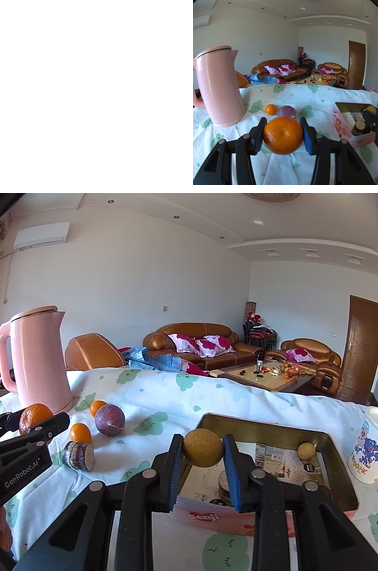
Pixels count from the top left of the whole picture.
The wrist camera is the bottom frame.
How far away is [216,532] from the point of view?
0.12 m

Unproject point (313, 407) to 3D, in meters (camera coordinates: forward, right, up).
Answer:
(0.264, 0.226, -0.044)

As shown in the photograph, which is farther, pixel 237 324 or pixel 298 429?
pixel 237 324

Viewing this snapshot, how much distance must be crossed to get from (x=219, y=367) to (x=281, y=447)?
2291 millimetres

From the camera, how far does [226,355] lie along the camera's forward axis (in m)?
2.77

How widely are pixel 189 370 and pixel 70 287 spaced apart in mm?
1971

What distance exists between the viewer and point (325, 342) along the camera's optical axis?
3.04m

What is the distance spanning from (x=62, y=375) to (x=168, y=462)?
360 mm

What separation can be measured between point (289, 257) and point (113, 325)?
13.260 ft

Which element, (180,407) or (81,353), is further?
(81,353)

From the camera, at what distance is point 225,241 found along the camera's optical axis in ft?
9.76

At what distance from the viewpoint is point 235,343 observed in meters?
3.53

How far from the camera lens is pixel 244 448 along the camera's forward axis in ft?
0.80

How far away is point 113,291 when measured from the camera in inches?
84.88

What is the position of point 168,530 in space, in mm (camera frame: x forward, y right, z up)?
(128, -23, -142)

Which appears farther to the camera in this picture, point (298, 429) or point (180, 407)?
point (180, 407)

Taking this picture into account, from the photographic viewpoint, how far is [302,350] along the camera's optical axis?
2940 mm
